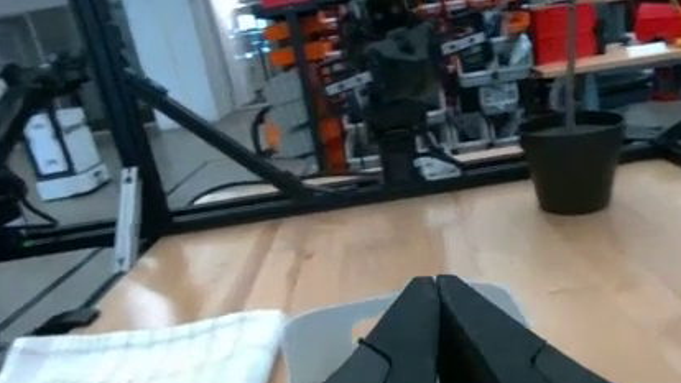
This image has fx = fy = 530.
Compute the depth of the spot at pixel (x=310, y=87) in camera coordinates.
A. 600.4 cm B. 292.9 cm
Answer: B
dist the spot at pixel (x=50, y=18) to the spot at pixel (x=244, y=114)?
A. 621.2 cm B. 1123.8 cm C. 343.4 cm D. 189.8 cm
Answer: D
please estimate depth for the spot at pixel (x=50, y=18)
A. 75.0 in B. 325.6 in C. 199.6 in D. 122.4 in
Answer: C
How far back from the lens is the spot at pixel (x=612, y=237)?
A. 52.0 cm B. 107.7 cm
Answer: A
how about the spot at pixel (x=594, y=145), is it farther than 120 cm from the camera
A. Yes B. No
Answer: B
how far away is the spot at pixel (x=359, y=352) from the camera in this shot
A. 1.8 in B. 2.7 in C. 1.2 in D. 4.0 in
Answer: B
